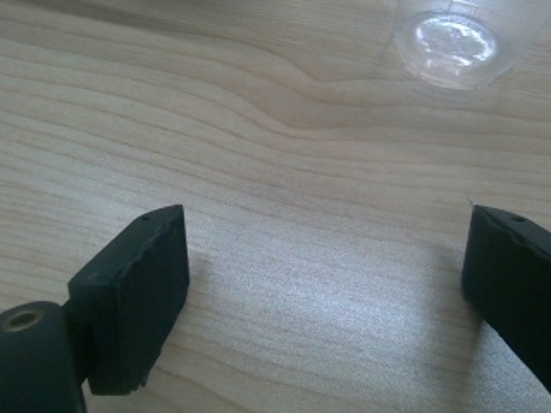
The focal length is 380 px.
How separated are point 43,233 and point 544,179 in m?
0.16

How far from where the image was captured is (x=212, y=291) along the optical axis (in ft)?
0.34

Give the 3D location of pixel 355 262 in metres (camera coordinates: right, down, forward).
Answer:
(0.023, 0.016, 0.106)

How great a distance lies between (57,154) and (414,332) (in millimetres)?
125

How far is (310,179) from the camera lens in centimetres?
12.0

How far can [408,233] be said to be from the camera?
10.9 centimetres

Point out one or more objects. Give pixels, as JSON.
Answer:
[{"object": "small clear plastic cup", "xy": [453, 38]}]

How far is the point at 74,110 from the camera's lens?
0.14 meters

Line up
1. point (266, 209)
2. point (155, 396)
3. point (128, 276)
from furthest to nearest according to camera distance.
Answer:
point (266, 209) > point (155, 396) > point (128, 276)

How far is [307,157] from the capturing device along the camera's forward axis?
124 mm

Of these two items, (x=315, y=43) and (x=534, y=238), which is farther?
(x=315, y=43)

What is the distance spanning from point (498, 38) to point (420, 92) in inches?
1.84

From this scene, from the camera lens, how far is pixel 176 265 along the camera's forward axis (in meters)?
0.08

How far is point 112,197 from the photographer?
0.394 feet

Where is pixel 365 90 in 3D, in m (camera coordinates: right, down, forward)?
(0.034, -0.043, 0.138)

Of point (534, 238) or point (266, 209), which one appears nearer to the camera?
point (534, 238)

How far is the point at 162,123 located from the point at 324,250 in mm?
73

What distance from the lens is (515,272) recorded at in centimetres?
7.0
